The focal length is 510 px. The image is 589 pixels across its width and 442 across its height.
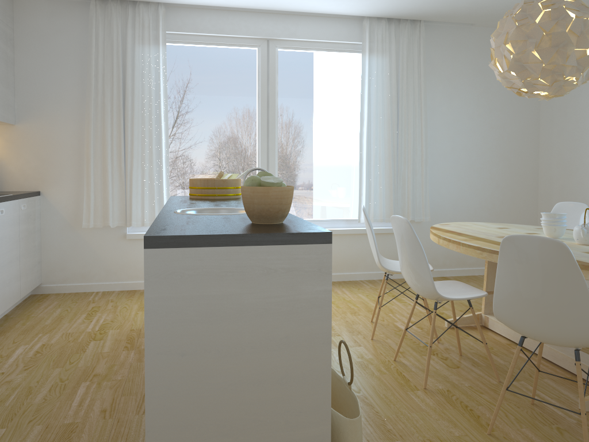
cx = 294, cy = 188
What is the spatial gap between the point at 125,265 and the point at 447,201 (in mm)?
3383

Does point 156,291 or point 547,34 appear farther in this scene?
point 547,34

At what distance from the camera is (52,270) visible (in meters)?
4.72

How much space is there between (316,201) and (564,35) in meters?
2.97

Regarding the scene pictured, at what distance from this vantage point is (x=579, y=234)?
2.93m

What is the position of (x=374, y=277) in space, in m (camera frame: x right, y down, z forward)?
(0.84, 0.93, 5.36)

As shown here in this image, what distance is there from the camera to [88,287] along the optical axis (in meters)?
4.78

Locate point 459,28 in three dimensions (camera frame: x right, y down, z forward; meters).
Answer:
(1.77, -1.72, 5.46)

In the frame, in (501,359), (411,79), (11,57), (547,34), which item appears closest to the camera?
(547,34)

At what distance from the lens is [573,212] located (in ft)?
13.5

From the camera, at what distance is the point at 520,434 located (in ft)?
7.30

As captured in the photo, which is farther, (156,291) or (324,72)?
(324,72)

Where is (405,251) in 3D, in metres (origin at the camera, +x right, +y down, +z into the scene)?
(0.62, 0.35, 2.83)

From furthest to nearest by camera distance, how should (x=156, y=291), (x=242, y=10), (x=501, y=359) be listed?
(x=242, y=10)
(x=501, y=359)
(x=156, y=291)

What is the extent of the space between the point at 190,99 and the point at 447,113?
8.88ft

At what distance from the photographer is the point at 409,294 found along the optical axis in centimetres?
473

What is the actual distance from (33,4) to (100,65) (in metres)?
0.79

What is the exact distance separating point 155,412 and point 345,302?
300cm

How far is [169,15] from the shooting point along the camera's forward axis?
484 centimetres

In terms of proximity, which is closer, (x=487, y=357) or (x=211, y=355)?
(x=211, y=355)

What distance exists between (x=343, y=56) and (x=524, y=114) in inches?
84.9

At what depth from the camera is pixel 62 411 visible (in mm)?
2423

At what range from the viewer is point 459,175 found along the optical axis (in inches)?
217
